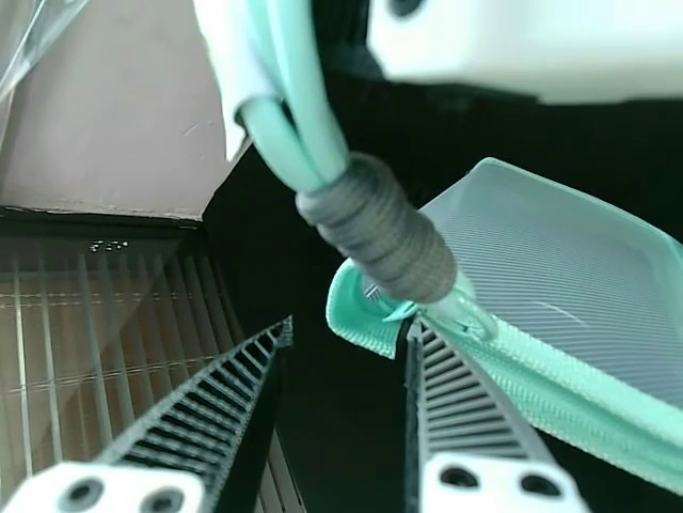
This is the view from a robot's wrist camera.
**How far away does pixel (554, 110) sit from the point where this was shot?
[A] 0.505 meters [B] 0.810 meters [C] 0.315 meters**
C

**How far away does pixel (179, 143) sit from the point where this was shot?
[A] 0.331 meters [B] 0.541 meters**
B

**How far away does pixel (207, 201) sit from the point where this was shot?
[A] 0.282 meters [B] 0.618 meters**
B

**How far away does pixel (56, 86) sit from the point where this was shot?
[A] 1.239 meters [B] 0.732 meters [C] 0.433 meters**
C

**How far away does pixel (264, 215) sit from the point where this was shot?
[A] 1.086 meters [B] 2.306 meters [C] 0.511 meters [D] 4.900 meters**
C

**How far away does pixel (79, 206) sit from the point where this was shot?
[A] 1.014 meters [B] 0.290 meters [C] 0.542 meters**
C

